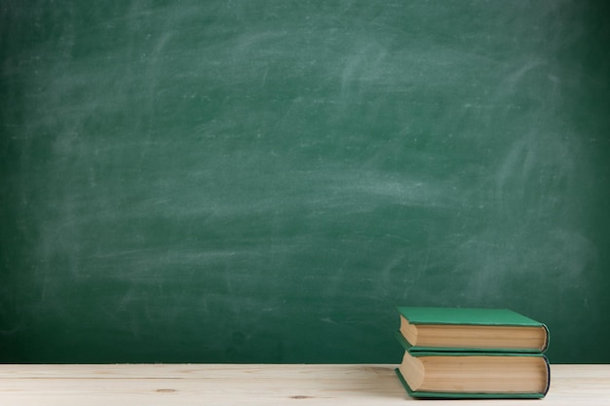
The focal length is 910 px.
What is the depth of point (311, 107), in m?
1.078
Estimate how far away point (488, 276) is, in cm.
108.9
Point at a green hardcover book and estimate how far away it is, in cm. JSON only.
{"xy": [474, 373], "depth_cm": 86.3}
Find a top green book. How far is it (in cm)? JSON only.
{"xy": [472, 330], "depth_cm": 86.6}
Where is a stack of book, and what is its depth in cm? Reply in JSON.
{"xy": [472, 354], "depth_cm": 86.1}
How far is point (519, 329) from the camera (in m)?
0.864
